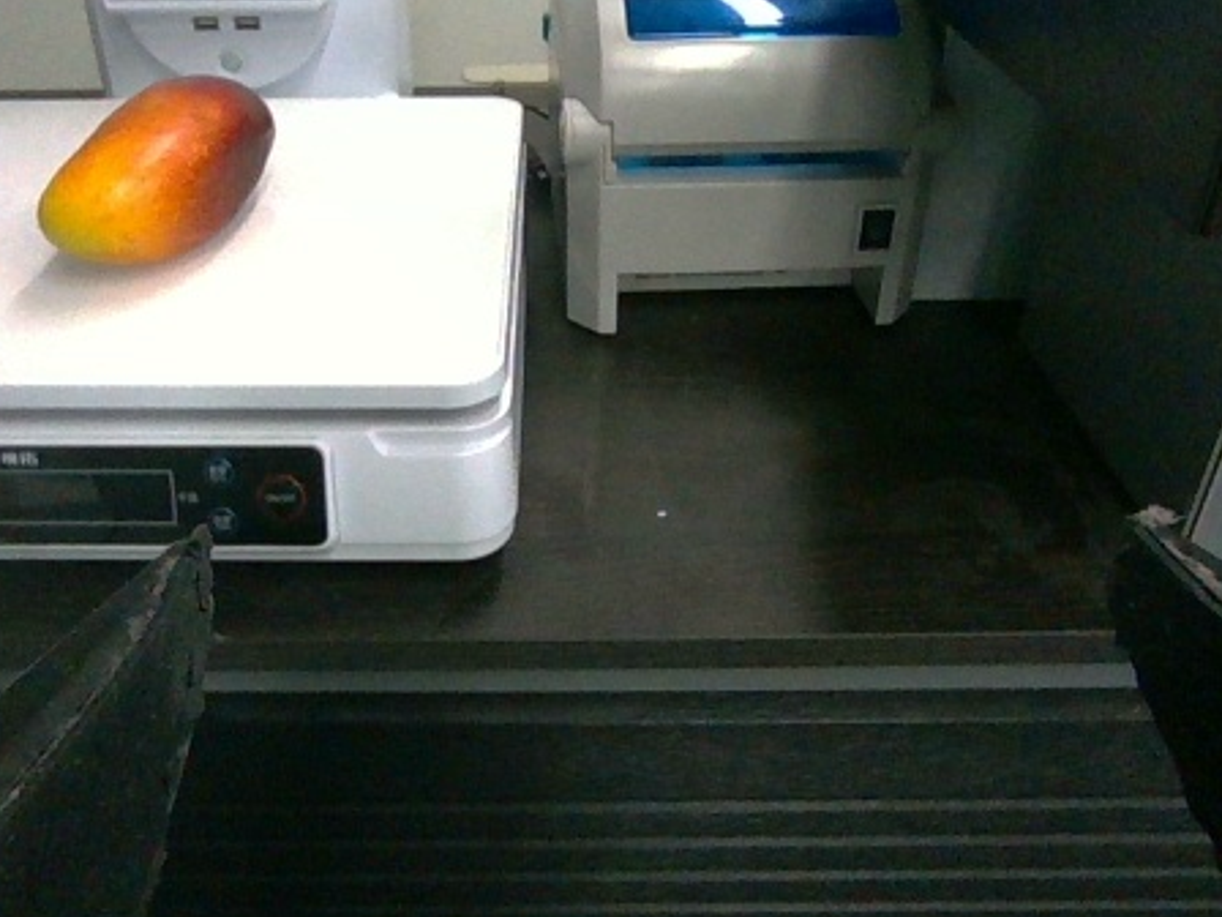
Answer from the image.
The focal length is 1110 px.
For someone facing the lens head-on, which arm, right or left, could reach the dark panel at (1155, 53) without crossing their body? left
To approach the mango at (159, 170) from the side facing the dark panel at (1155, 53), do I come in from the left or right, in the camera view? right
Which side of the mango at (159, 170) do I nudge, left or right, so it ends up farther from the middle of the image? right
